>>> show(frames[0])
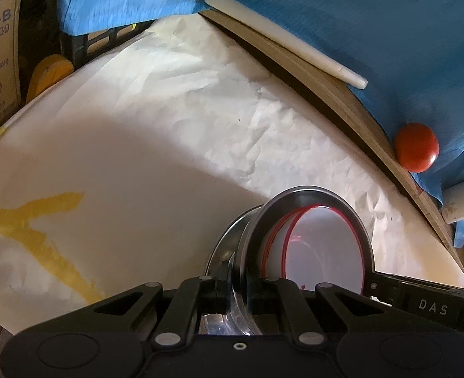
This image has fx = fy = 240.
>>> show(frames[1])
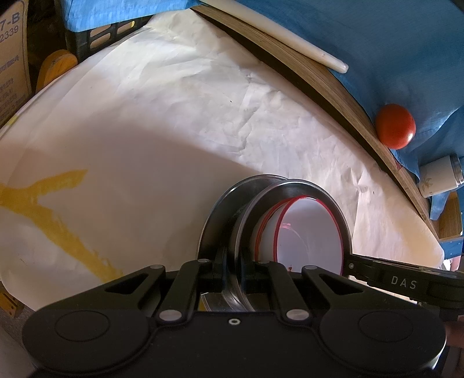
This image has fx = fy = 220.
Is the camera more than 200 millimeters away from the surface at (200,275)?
No.
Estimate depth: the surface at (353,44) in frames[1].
Roughly 226 millimeters from the viewpoint.
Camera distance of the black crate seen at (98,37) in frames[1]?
Depth: 170 millimeters.
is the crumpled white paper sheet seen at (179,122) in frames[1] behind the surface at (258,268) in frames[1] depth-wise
Yes.
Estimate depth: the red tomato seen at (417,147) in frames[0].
About 265 millimeters.
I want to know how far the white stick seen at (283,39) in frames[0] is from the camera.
Roughly 250 millimeters.
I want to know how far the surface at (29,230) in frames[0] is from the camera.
Its depth is about 139 millimeters.
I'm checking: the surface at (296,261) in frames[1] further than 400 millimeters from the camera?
No.
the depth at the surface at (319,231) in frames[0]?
Depth: 164 millimeters.
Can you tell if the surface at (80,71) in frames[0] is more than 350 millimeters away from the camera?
No.
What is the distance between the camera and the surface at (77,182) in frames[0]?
Looks like 172 millimeters.
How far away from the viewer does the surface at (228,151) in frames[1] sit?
Close to 230 millimeters.
